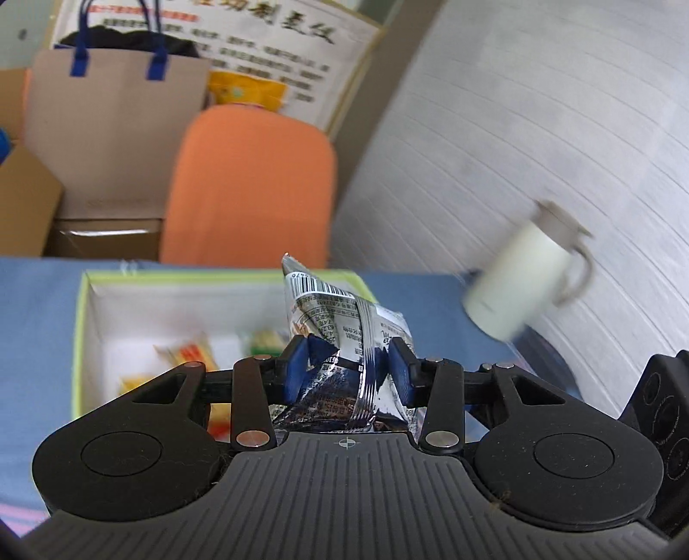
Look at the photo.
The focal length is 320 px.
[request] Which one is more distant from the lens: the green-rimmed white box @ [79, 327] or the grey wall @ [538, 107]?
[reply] The grey wall.
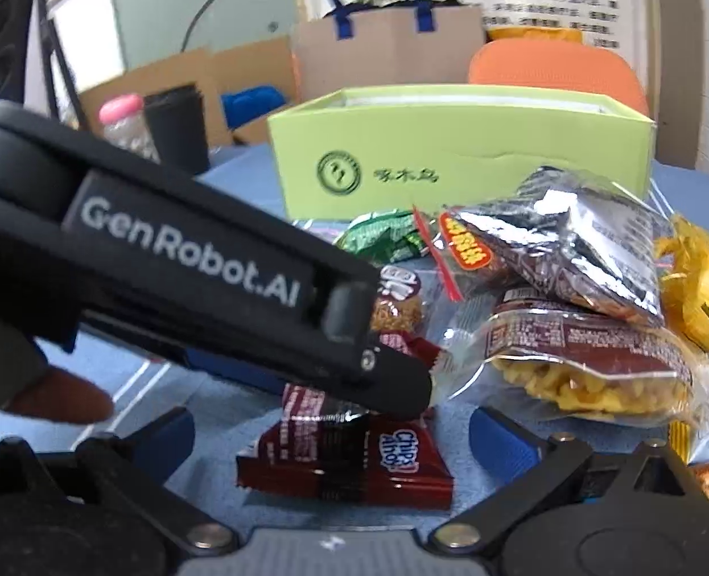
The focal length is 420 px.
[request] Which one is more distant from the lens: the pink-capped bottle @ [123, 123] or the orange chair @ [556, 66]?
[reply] The orange chair.
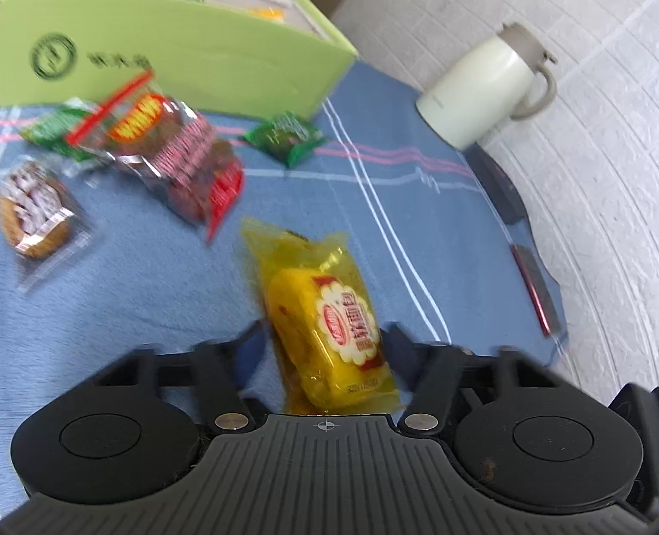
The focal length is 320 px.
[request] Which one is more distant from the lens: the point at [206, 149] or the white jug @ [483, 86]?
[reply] The white jug @ [483, 86].
